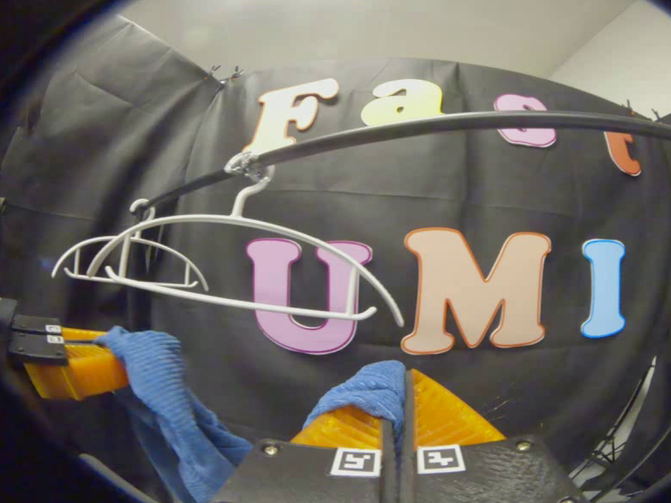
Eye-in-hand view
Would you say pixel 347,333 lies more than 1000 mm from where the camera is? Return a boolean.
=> False
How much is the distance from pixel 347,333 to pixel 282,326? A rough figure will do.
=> 149 mm
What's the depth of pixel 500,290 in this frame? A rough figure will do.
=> 503 mm
